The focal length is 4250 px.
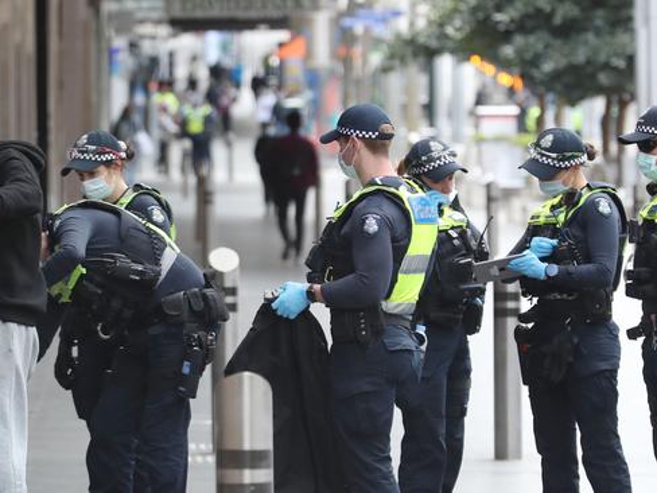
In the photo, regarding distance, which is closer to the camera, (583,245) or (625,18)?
(583,245)

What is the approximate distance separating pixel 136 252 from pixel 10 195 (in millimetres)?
1991

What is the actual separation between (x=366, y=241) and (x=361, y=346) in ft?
1.63

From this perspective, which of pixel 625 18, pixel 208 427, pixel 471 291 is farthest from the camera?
pixel 625 18

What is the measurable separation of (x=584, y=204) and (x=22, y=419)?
9.62 ft

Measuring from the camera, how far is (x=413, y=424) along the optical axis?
57.9 feet

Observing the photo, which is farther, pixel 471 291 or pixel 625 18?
pixel 625 18

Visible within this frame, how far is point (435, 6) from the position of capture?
65.5m

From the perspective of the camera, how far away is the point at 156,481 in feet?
55.5

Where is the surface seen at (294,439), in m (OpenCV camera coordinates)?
(-0.13, 0.73, 16.05)

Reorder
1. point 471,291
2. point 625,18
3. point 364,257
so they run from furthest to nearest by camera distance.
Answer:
point 625,18
point 471,291
point 364,257

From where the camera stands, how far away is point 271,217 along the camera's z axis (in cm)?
6256

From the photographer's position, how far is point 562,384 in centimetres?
1799

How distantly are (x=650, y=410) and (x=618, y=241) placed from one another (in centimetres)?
72

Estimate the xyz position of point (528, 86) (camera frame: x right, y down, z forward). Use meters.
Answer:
(2.94, -2.35, 62.59)

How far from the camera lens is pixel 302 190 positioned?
47.5m

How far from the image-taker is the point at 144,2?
72792 millimetres

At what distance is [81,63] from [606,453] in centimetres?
3486

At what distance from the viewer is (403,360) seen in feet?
52.0

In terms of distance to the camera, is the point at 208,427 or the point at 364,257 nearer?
the point at 364,257

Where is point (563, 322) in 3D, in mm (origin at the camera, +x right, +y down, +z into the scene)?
(985, 319, 17836)

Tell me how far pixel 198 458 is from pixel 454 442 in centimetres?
379

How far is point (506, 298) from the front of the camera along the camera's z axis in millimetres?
22289
